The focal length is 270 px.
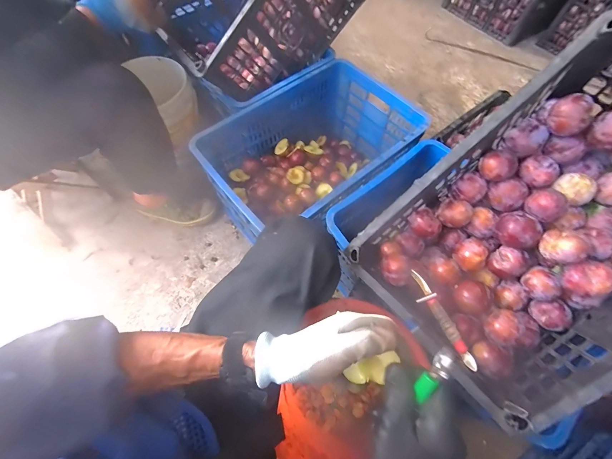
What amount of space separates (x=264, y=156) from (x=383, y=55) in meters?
1.009

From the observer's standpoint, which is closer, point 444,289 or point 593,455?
point 444,289

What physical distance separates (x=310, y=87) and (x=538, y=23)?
1499 mm

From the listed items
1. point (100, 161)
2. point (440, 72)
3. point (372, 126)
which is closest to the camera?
point (372, 126)

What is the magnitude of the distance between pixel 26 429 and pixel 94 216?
0.938 metres

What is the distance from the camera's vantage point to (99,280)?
0.875m

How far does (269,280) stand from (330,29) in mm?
837

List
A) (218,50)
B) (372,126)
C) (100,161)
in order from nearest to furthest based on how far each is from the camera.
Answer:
(218,50)
(372,126)
(100,161)

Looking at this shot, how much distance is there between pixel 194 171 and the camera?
2.970ft

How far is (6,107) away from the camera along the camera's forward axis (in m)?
0.558

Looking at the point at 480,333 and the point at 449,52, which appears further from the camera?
the point at 449,52

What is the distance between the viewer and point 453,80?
134.1cm

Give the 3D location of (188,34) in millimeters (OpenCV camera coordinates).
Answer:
(-438, -728, 1021)

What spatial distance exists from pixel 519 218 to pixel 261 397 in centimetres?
49.1

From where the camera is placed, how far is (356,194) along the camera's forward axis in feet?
2.045

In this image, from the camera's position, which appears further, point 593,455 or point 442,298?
point 593,455

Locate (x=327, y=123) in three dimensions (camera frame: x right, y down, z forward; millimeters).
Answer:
(80, -392, 1013)

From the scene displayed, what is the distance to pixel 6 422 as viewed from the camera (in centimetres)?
18.8

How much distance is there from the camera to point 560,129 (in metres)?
0.442

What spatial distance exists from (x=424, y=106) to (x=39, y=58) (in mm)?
1283

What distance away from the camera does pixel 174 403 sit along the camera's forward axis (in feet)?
1.147

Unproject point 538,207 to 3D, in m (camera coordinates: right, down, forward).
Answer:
(0.389, -0.036, 0.459)

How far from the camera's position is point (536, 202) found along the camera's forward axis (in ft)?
1.511
